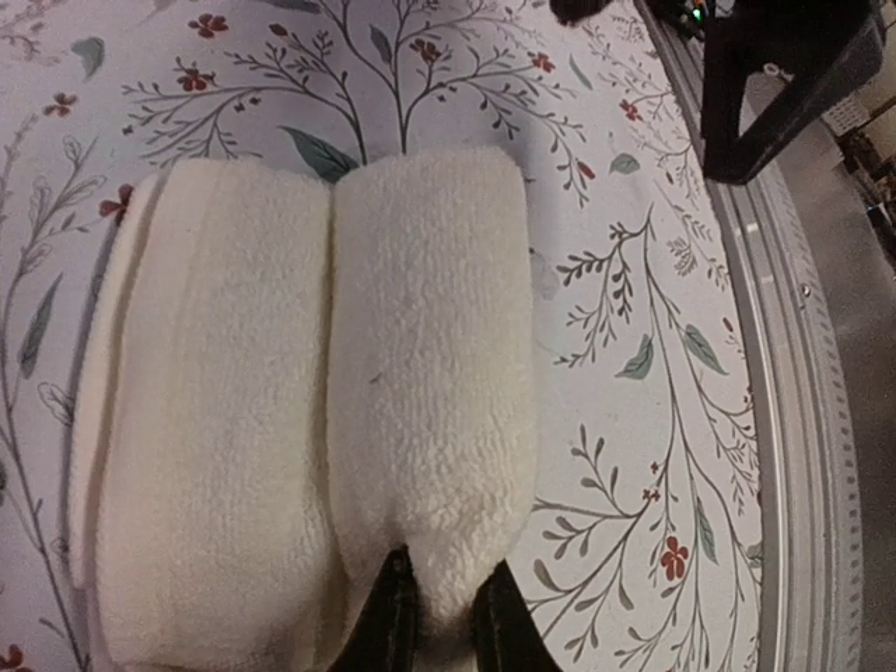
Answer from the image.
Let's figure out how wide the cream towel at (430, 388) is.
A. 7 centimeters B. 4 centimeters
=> B.
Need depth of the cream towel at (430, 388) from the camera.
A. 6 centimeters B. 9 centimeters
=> B.
